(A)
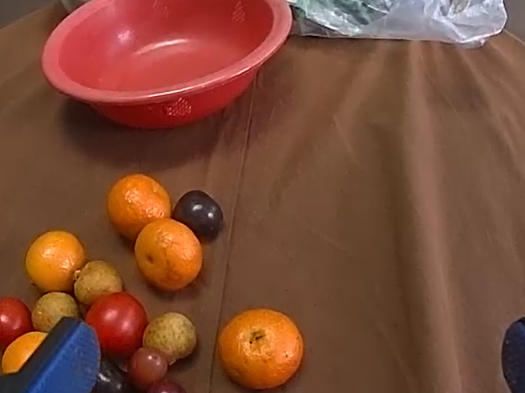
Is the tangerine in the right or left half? Left
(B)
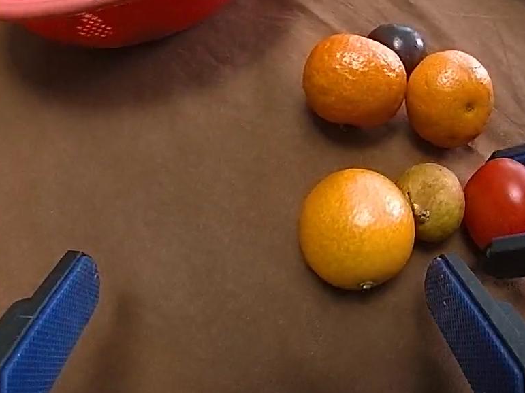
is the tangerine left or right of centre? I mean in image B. Right
